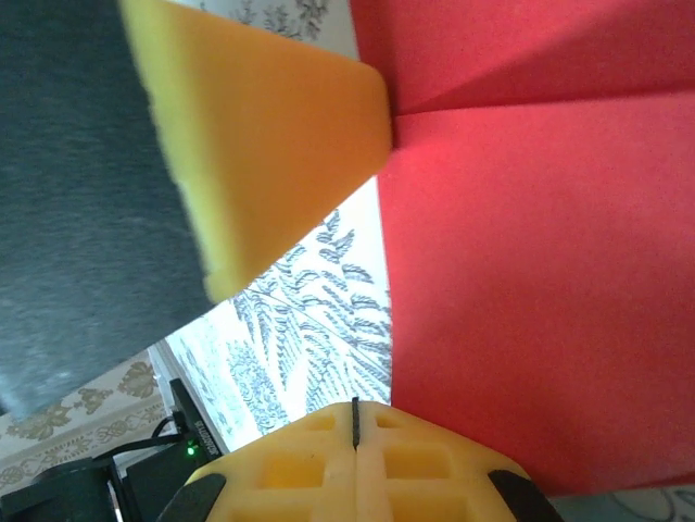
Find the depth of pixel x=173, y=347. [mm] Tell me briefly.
Around 401 millimeters.

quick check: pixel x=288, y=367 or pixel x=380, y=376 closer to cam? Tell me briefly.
Pixel x=380, y=376 is in front.

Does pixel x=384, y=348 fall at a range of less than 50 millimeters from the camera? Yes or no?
no

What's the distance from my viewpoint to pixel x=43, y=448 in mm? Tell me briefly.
The camera is 595 millimeters from pixel x=43, y=448.

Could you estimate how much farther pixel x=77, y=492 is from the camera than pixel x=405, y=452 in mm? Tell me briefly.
The gap is 235 millimeters.

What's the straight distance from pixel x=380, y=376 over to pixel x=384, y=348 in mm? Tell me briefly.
The distance is about 9 millimeters.

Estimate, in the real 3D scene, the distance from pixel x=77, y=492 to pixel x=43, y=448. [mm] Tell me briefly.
They're about 387 millimeters apart.

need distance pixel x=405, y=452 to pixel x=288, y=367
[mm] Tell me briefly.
Straight line: 87 millimeters.

